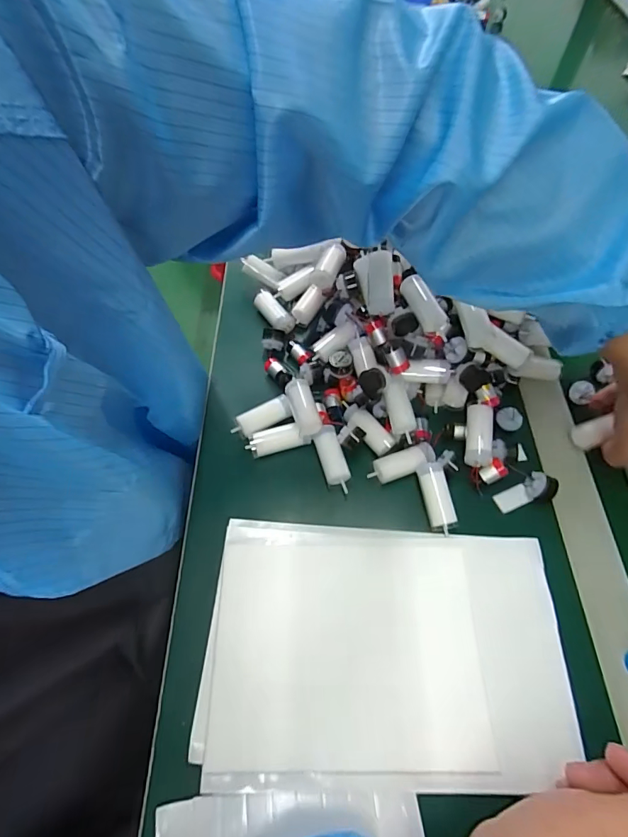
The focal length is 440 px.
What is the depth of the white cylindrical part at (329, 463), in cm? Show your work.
Edge pixels: (323, 425), (347, 494)
True span ≈ 6.0 cm
Span in the image = sqrt((347 - 323)^2 + (494 - 425)^2) = 73 px
Distance from the camera = focal length * true span / span in the image = 440 * 6.0 / 73 = 36.2 cm
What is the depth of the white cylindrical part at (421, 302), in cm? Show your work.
Edge pixels: (408, 276), (443, 338)
True span ≈ 5.9 cm
Span in the image = sqrt((443 - 408)^2 + (338 - 276)^2) = 71 px
Distance from the camera = focal length * true span / span in the image = 440 * 5.9 / 71 = 36.6 cm
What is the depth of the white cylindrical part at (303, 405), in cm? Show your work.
Edge pixels: (292, 379), (313, 438)
True span ≈ 5.3 cm
Span in the image = sqrt((313 - 292)^2 + (438 - 379)^2) = 63 px
Distance from the camera = focal length * true span / span in the image = 440 * 5.3 / 63 = 37.0 cm
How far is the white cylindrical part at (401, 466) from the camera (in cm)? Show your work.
Edge pixels: (367, 475), (434, 452)
True span ≈ 5.8 cm
Span in the image = sqrt((434 - 367)^2 + (475 - 452)^2) = 71 px
Distance from the camera = focal length * true span / span in the image = 440 * 5.8 / 71 = 35.9 cm
